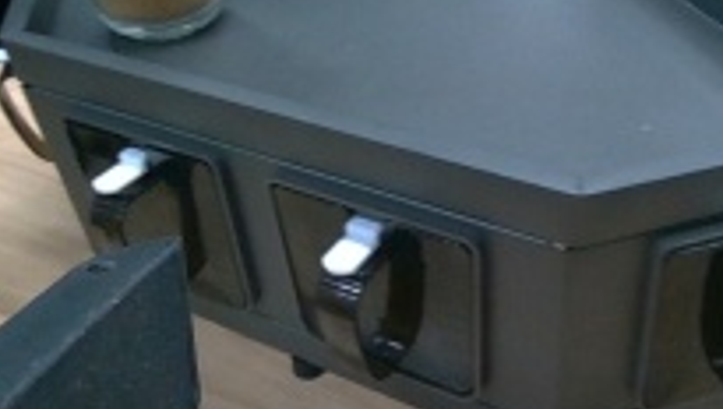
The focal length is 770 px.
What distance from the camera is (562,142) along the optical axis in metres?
0.238

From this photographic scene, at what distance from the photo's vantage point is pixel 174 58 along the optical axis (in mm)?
310

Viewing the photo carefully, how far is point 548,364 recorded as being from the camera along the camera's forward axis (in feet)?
0.698

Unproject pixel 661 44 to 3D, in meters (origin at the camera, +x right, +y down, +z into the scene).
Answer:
(0.117, -0.063, 0.288)

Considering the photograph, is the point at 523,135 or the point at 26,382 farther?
the point at 523,135

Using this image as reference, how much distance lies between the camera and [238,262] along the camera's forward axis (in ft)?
0.910

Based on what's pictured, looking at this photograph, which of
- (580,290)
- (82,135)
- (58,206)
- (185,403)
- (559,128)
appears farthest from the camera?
(58,206)

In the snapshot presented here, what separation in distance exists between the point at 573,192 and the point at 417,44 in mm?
134

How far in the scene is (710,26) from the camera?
0.968ft

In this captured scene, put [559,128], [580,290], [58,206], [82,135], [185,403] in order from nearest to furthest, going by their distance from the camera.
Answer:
[185,403]
[580,290]
[559,128]
[82,135]
[58,206]

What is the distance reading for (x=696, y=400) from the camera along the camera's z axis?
23.1cm

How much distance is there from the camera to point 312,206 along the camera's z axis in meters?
0.240

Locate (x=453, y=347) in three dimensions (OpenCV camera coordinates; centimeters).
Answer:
(2.9, 4.4, 23.5)

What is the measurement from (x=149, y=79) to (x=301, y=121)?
0.206 ft

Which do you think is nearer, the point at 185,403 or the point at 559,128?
the point at 185,403

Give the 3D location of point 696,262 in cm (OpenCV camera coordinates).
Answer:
(9.1, 1.6, 19.8)

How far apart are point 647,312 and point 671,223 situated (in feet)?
0.091

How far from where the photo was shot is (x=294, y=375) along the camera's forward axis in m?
0.298

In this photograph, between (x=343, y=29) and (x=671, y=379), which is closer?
(x=671, y=379)

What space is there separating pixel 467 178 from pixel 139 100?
0.416 feet

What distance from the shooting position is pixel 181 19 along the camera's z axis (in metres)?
0.317

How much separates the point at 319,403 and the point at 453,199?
0.113 m
